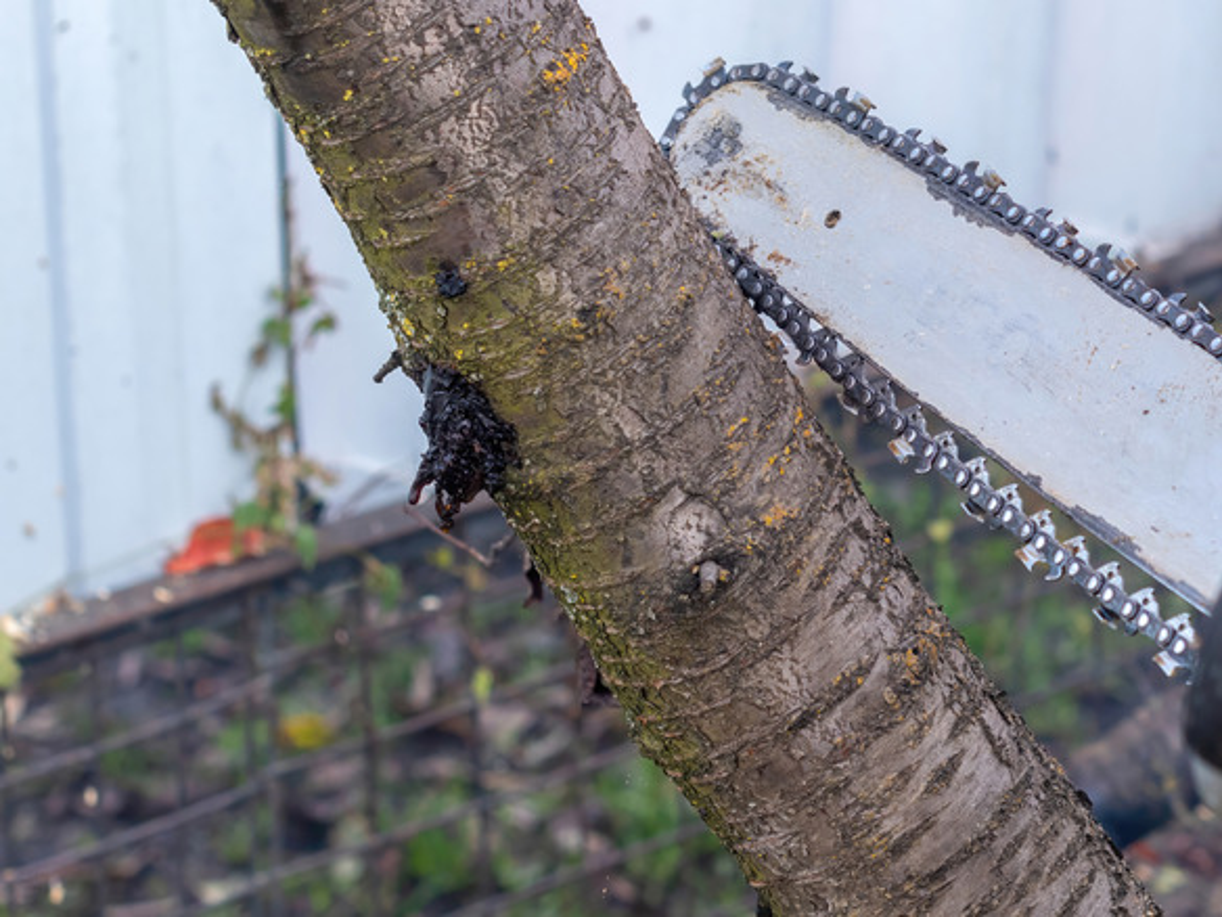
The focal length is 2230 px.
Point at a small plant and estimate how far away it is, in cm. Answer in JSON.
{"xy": [281, 430], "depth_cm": 132.3}
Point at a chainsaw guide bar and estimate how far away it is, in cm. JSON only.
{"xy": [1036, 369], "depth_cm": 88.1}
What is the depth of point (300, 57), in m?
0.682
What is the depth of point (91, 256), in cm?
123.9
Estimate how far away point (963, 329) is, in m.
0.889
